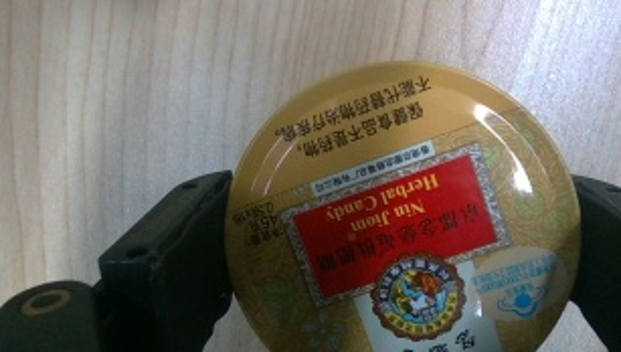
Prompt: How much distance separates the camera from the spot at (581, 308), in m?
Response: roughly 0.079 metres

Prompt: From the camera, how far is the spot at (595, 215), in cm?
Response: roughly 7.4 centimetres

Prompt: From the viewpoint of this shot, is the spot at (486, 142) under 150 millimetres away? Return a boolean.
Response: true

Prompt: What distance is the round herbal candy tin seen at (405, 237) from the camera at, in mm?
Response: roughly 73 millimetres

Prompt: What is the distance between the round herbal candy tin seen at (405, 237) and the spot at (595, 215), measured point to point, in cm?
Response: roughly 3.5 centimetres

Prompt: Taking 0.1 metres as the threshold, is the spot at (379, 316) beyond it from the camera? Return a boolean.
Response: false

